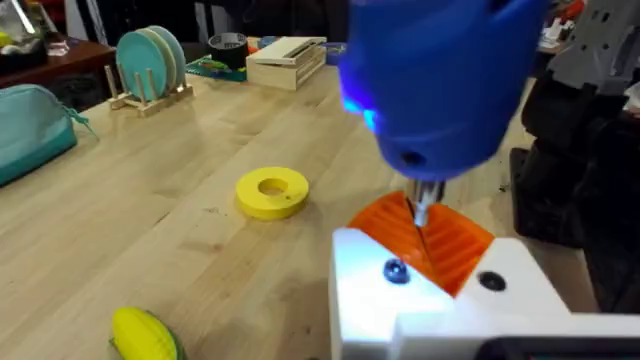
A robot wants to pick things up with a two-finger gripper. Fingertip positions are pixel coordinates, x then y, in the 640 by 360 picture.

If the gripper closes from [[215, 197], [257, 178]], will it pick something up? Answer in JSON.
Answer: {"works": false, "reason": "finger_hits_object"}

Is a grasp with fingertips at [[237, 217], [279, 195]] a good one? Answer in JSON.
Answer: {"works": true}

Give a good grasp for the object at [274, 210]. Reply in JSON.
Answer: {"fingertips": [[227, 212], [274, 193]]}

